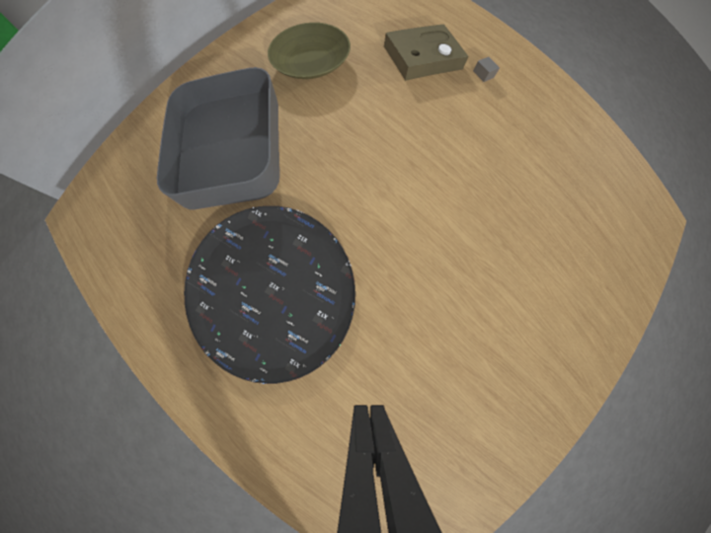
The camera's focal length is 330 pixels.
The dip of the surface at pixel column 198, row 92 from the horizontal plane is 90 deg.
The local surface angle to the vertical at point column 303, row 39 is 47 deg.
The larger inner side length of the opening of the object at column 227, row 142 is 209mm.
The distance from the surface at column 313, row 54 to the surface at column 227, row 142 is 237mm.
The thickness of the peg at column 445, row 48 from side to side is 22mm.
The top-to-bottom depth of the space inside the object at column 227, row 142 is 68mm.
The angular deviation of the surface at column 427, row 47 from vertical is 89 deg.
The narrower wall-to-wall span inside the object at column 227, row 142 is 178mm.
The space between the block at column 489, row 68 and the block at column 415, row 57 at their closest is 21mm.
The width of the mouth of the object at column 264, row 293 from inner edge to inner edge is 259mm.
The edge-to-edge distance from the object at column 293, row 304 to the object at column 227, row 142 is 18mm.
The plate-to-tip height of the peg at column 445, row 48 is 7mm.
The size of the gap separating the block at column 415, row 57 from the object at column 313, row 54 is 72mm.
